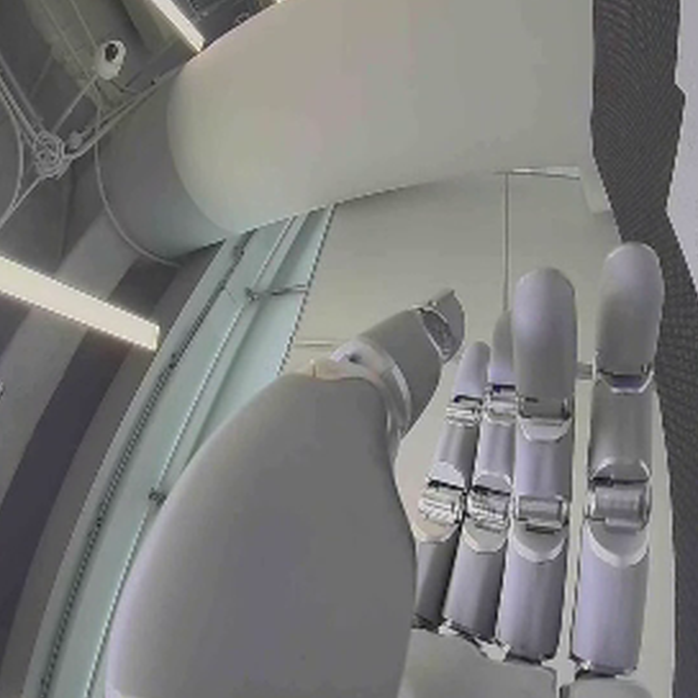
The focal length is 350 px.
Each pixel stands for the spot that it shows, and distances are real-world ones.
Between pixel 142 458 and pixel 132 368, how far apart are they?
14.67 inches

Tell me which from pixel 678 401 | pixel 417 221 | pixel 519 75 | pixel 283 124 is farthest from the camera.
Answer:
pixel 417 221

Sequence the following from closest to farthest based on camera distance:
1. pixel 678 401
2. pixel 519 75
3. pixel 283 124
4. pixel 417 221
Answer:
pixel 678 401 → pixel 519 75 → pixel 283 124 → pixel 417 221

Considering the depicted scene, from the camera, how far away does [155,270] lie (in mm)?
1794

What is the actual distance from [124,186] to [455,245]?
5.048 ft

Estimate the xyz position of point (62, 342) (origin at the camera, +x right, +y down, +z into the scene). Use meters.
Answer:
(-1.400, -0.084, 1.406)

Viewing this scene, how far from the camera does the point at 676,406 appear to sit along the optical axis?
246 mm

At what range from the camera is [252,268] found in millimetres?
2061

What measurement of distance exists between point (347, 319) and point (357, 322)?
57 mm

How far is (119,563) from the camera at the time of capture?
1432mm

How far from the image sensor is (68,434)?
1.447m

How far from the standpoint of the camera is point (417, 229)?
4.991ft

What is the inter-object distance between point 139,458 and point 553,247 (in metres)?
2.030

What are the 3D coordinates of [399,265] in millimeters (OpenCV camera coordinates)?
(205, -283, 1448)

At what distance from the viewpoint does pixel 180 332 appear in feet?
5.576

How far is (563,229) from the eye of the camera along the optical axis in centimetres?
125.7

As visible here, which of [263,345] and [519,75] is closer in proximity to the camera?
[519,75]

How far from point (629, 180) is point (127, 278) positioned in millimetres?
2014

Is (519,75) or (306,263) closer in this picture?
(519,75)

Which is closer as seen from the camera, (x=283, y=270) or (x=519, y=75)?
(x=519, y=75)

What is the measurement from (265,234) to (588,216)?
1.744 metres

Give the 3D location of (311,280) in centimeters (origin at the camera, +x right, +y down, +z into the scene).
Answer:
(-17.1, -25.1, 160.2)

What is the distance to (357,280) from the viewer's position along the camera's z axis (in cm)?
148.8
